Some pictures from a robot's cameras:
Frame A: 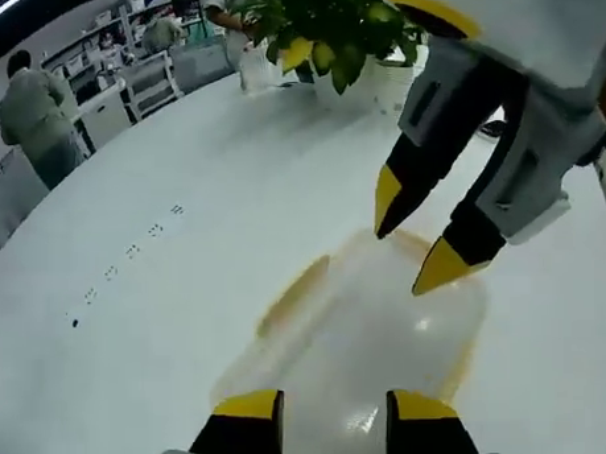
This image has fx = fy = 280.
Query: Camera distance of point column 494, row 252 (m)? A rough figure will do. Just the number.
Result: 0.10
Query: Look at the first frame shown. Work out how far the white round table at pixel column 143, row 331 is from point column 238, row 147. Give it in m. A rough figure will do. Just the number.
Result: 0.34
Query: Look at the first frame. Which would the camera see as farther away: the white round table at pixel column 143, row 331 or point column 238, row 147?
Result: point column 238, row 147
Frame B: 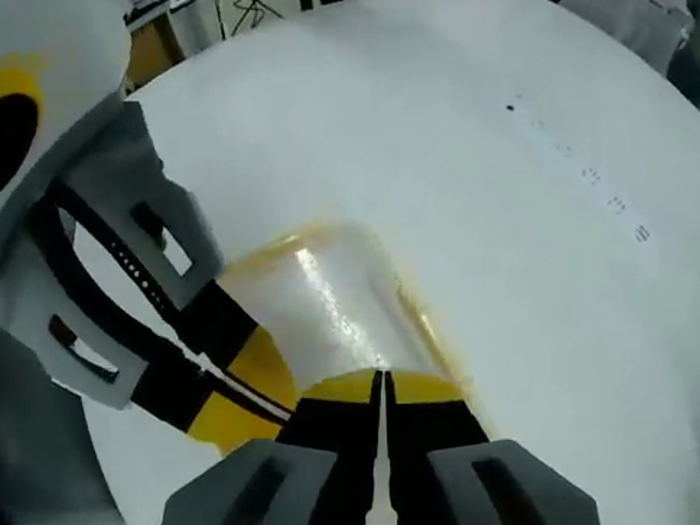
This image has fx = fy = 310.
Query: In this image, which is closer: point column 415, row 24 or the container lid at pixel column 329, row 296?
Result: container lid at pixel column 329, row 296
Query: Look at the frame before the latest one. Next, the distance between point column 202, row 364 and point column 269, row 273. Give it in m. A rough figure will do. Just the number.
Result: 0.11
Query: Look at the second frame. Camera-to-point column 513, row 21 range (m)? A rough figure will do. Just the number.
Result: 0.40
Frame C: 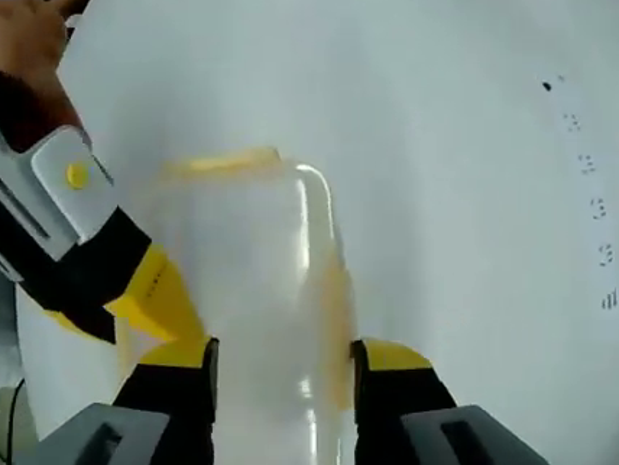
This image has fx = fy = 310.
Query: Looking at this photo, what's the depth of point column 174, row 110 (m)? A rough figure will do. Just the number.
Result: 0.23
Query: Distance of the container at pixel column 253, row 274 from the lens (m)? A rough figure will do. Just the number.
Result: 0.20
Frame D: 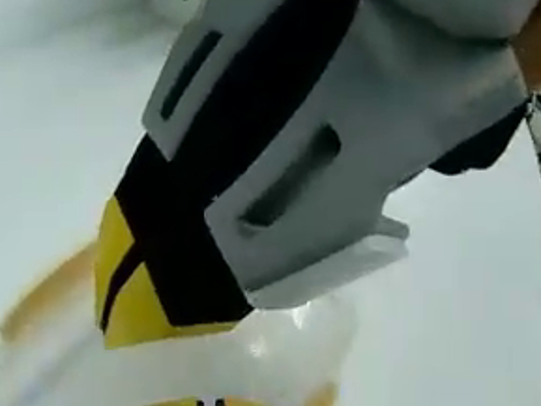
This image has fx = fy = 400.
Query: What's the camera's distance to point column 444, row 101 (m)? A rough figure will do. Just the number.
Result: 0.05
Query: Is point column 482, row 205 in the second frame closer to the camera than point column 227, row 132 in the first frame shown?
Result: Yep
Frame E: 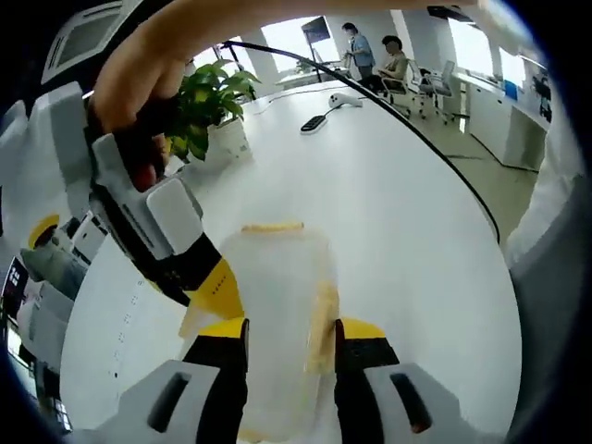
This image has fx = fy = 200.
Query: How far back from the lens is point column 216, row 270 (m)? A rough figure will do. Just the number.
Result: 0.10
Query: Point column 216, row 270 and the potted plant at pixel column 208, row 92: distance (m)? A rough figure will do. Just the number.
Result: 0.44
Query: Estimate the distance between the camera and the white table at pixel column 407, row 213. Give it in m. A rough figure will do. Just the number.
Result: 0.23
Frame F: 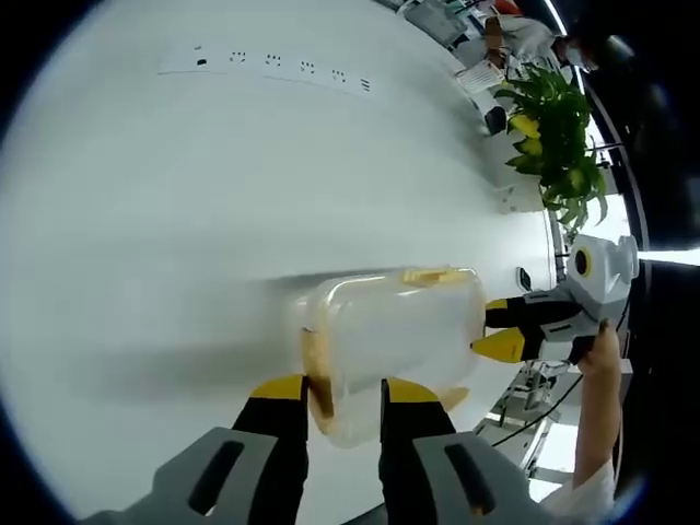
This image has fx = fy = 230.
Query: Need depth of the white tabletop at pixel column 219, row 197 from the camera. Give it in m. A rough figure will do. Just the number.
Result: 0.15
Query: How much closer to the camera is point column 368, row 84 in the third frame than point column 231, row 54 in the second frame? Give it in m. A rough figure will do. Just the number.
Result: 0.21
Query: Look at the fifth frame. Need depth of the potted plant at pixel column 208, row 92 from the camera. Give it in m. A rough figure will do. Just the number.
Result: 0.34
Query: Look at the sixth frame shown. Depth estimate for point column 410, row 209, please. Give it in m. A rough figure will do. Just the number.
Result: 0.25
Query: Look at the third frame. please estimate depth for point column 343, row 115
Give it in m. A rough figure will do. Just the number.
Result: 0.22
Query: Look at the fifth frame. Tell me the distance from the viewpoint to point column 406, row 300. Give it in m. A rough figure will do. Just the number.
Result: 0.16
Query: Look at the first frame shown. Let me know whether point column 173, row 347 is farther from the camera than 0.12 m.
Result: Yep
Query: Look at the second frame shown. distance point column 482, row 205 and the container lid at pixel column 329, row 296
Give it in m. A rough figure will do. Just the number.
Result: 0.15
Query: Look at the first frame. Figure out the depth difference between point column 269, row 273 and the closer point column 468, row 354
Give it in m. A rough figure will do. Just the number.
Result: 0.08
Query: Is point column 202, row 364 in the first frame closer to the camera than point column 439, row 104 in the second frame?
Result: Yep
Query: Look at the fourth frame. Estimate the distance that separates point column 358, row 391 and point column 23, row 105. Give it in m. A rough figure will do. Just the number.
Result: 0.36
